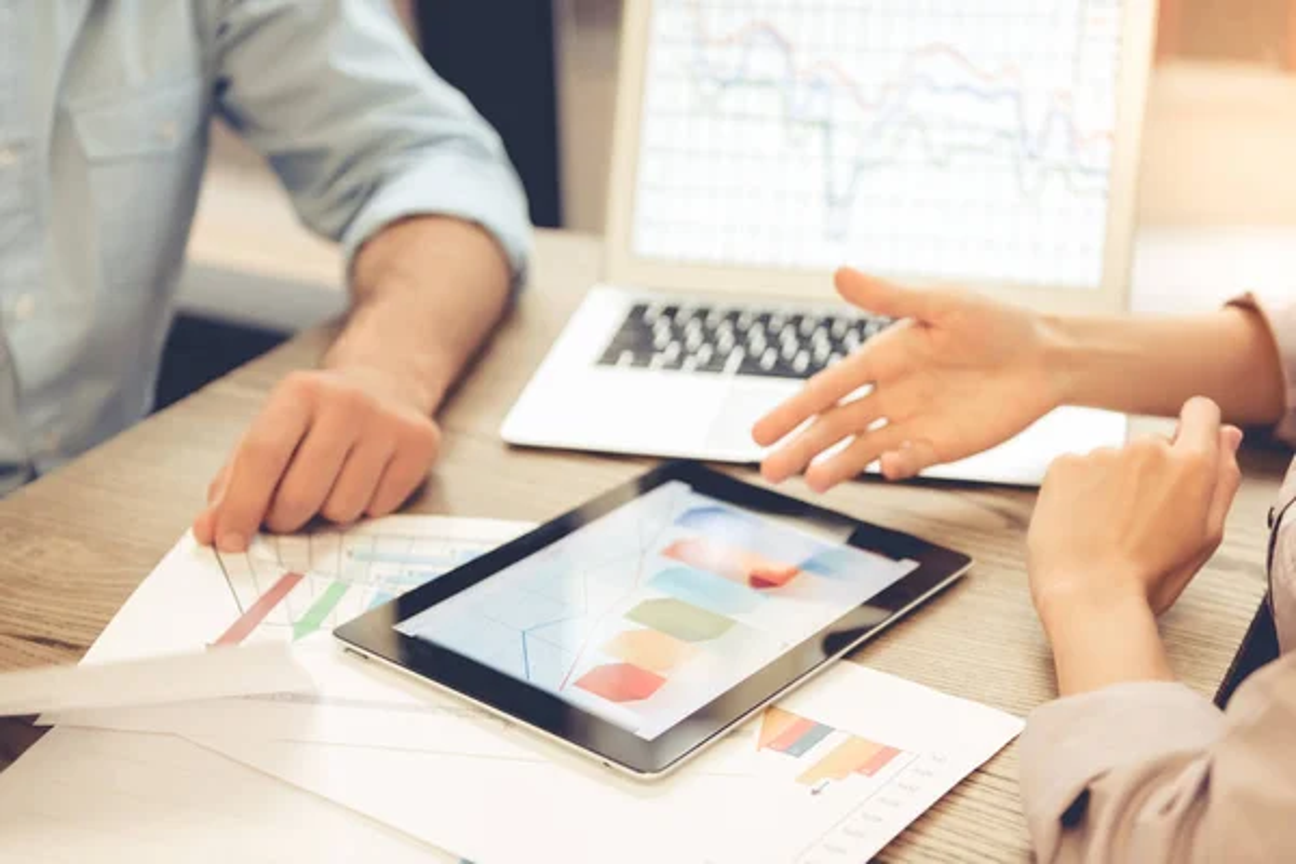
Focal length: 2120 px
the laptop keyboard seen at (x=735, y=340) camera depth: 122.9 cm.
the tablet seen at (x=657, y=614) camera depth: 94.2 cm.
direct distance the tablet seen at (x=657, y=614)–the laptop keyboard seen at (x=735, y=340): 32.0 cm.
